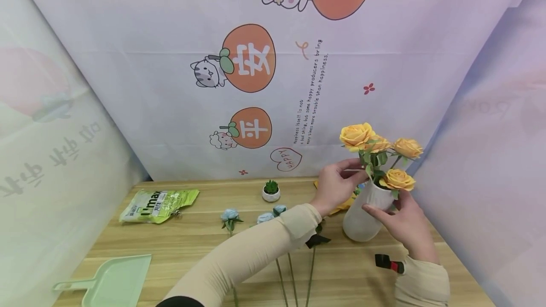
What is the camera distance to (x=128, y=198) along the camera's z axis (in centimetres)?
71.3

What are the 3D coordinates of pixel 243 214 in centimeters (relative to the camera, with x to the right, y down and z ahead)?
(-7.9, 22.3, 66.0)

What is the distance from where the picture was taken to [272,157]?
700 millimetres

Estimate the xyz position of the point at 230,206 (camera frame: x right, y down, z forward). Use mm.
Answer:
(-126, 201, 685)

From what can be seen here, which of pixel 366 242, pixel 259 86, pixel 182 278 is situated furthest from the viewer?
pixel 366 242

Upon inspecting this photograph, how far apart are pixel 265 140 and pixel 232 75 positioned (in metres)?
0.237

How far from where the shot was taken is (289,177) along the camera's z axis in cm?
79.3

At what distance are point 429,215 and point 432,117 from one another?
0.337m

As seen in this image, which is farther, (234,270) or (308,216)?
(308,216)

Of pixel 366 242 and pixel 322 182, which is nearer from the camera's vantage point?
pixel 322 182

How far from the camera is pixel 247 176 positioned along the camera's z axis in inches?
30.60

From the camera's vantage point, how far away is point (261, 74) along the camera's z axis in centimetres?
49.4

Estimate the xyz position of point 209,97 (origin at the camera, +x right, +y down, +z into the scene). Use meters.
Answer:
(-0.152, -0.161, 0.531)

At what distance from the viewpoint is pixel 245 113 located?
0.573 m

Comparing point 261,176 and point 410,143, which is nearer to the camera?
point 410,143

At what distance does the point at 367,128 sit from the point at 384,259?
0.305 meters

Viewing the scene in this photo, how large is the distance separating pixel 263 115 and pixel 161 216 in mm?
469

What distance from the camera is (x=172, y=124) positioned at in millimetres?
591

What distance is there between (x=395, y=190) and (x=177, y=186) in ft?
2.240

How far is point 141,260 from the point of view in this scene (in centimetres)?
53.1

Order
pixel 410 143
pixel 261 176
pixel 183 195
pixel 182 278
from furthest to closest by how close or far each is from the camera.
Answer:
pixel 261 176
pixel 183 195
pixel 410 143
pixel 182 278

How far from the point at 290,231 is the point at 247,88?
38.5 cm

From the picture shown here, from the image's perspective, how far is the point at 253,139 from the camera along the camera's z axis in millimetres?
639
